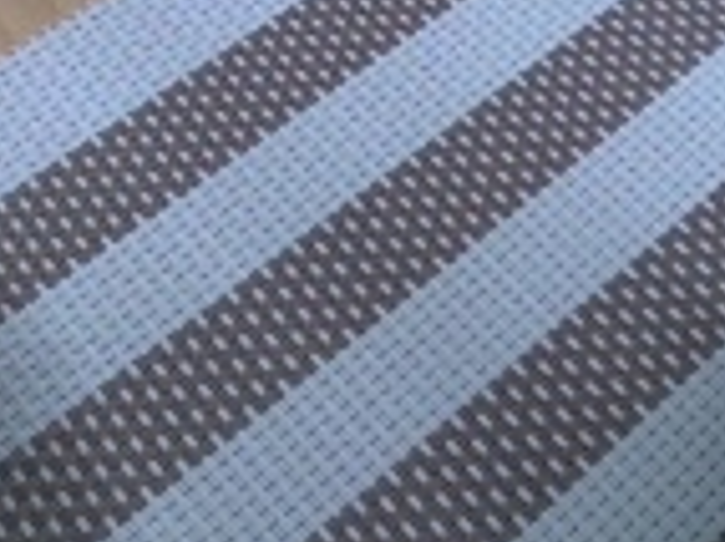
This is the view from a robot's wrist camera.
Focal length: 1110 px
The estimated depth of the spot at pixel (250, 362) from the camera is 4 in.
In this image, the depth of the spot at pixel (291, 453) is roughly 4 in.
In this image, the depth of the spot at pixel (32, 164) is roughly 4 in.
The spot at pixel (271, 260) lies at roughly 4 in from the camera.
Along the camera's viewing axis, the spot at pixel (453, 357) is 4 in out.
